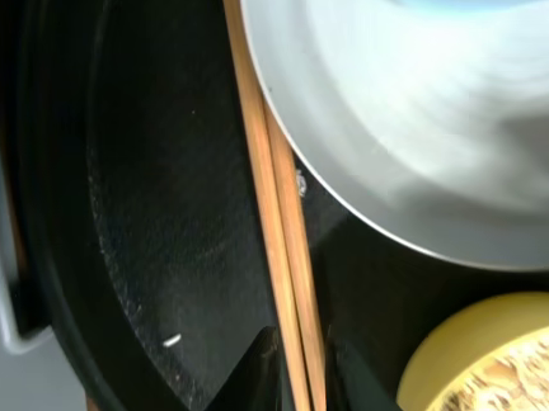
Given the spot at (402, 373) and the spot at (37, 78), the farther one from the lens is the spot at (402, 373).
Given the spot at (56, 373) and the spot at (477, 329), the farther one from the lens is the spot at (56, 373).
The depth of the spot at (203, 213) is 16 cm.
